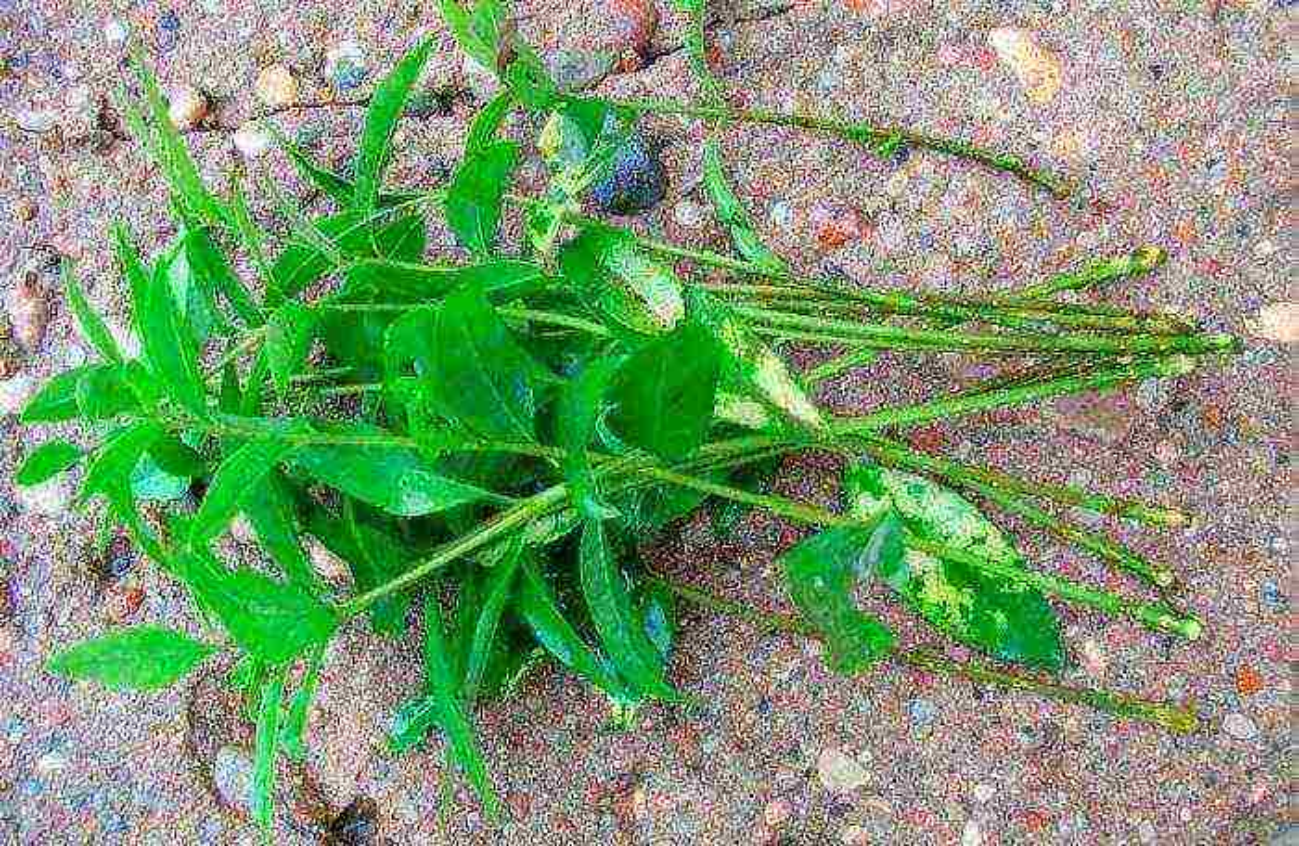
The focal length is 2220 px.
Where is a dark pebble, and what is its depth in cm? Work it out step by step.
Pixel: (631, 180)
Endpoints: (609, 212), (654, 151)
Size in the image = sqrt((654 - 609)^2 + (212 - 151)^2) = 76 px
Real size: about 1.2 cm
Distance from the camera = focal length * real size / size in the image = 2220 * 1.2 / 76 = 35.1 cm
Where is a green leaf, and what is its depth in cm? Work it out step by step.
Pixel: (954, 579)
Endpoints: (856, 464), (1054, 668)
Size in the image = sqrt((1054 - 856)^2 + (668 - 464)^2) = 284 px
Real size: about 4.0 cm
Distance from the camera = focal length * real size / size in the image = 2220 * 4.0 / 284 = 31.3 cm
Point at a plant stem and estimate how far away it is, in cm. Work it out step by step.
Pixel: (960, 557)
Endpoints: (643, 468), (1199, 629)
Size in the image = sqrt((1199 - 643)^2 + (629 - 468)^2) = 579 px
Real size: about 8.2 cm
Distance from the camera = focal length * real size / size in the image = 2220 * 8.2 / 579 = 31.4 cm
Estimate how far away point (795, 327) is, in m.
0.322
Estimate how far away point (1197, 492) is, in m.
0.335
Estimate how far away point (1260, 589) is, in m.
0.332
